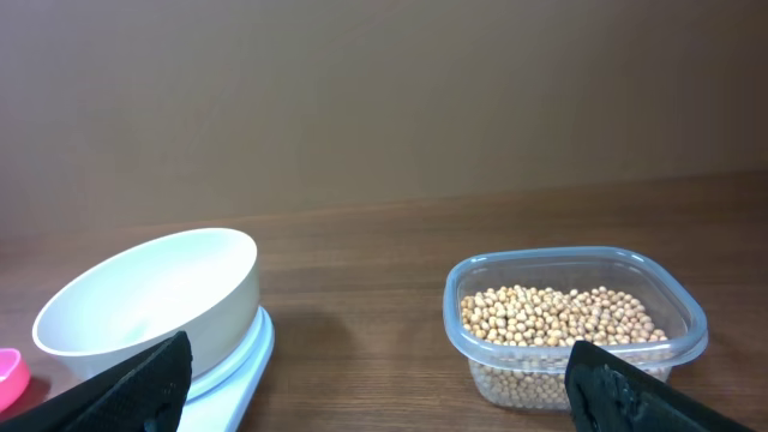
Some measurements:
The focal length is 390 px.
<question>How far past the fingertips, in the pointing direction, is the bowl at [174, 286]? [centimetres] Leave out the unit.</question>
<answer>25.0</answer>
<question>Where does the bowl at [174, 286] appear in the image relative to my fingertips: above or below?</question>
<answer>above</answer>
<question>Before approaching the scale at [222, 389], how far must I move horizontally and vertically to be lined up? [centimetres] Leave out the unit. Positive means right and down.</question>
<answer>-12.5, 18.0</answer>
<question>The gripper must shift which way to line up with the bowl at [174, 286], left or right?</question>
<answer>left</answer>
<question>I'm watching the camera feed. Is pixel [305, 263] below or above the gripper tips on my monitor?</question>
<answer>above</answer>
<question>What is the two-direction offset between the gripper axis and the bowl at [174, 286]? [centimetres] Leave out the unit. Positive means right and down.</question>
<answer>-20.8, 15.5</answer>
